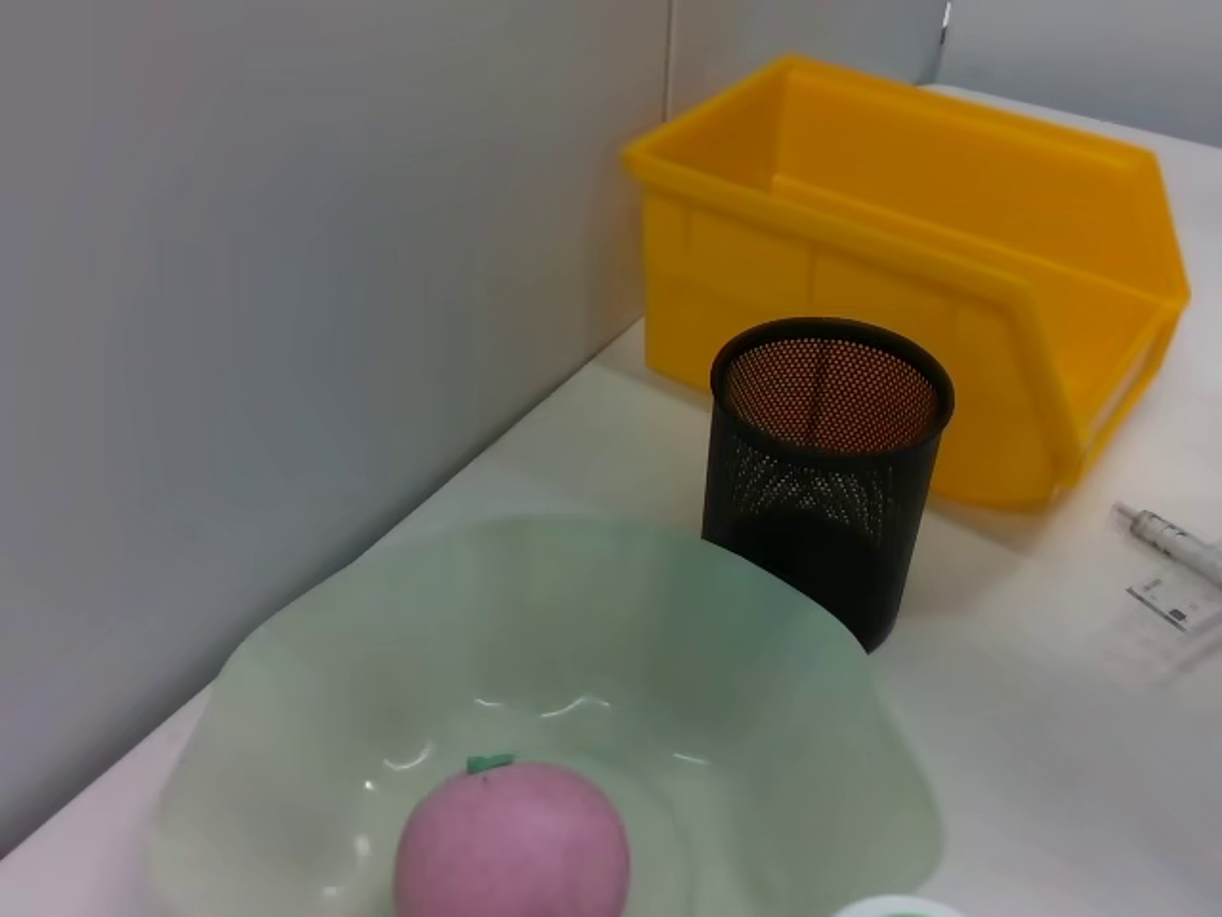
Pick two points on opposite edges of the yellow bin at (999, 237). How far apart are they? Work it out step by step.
Actual span ≈ 24.4 cm
Edge pixels: (643, 215), (1164, 354)
Span in the image = sqrt((1164 - 643)^2 + (354 - 215)^2) = 539 px
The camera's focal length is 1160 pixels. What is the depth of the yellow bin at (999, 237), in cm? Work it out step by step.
Depth = focal length * actual span / span in the image = 1160 * 24.4 / 539 = 52.5 cm
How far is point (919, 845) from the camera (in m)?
0.330
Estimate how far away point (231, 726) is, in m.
0.366
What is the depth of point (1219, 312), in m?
0.634
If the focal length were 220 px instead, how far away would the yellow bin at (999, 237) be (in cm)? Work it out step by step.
Depth = focal length * actual span / span in the image = 220 * 24.4 / 539 = 10.0 cm
